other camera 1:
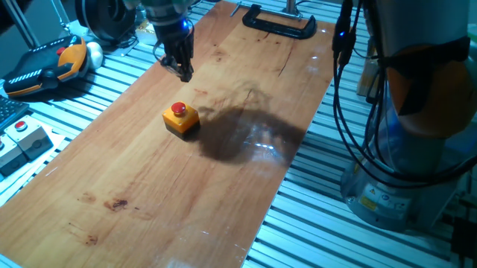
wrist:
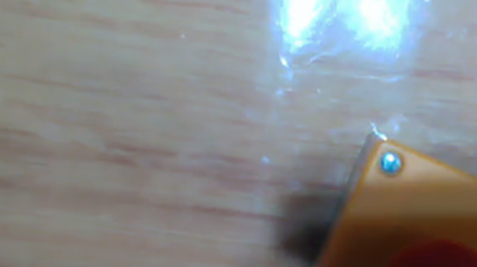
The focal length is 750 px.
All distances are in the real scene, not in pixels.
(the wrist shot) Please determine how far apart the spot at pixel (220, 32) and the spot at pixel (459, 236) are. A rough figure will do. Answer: roughly 12 cm
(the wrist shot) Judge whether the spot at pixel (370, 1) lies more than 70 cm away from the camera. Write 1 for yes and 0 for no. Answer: 0
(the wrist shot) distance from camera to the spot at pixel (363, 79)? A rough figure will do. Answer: It's roughly 29 cm from the lens.
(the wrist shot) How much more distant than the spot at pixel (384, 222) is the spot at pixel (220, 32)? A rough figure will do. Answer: 7 cm more distance.
